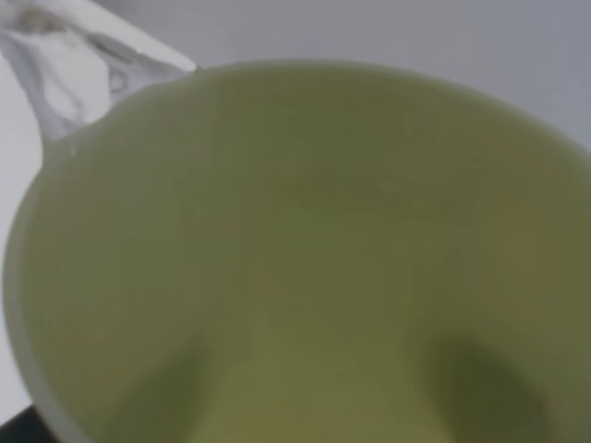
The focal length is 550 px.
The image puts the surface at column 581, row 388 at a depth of 92 millimetres.
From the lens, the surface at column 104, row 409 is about 109 millimetres away.
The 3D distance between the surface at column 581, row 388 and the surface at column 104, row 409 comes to 86 millimetres.
